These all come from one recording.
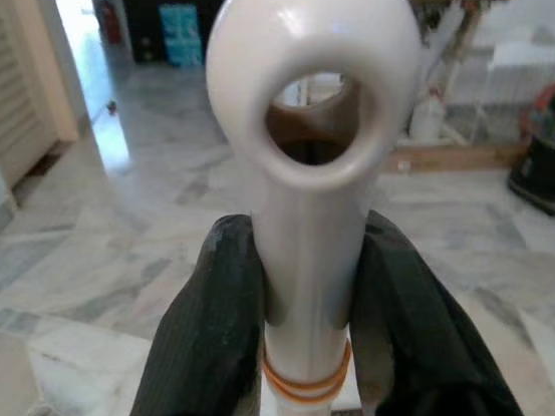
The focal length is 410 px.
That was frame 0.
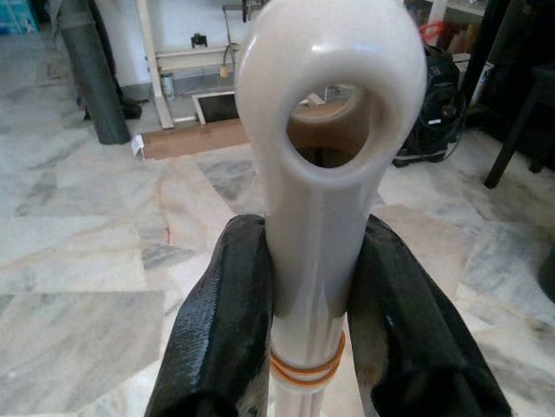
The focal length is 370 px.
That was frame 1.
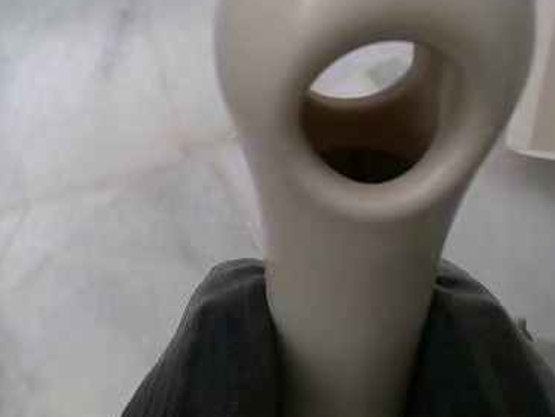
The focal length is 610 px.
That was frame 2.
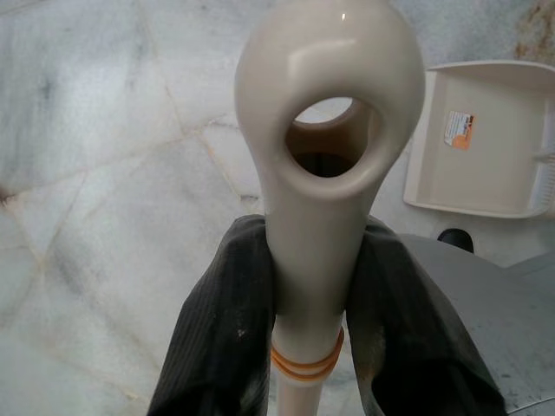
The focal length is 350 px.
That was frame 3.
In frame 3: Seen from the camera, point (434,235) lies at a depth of 63.6 cm.
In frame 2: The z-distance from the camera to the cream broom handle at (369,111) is 7.2 cm.
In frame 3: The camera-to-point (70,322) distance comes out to 67.1 cm.
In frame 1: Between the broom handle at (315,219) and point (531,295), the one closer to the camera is the broom handle at (315,219).
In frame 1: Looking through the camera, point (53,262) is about 107.6 cm away.
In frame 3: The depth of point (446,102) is 62.7 cm.
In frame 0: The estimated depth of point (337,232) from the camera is 7.0 cm.
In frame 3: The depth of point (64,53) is 63.9 cm.
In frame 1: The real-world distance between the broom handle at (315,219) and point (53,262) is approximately 122.0 cm.
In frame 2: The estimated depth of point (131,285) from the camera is 68.1 cm.
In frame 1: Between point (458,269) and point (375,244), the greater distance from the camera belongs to point (458,269).
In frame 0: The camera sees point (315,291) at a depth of 7.9 cm.
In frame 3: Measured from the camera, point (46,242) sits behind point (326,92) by 60.3 cm.
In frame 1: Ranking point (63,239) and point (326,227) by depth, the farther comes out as point (63,239).
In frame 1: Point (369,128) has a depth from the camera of 6.7 cm.
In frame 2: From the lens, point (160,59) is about 69.3 cm away.
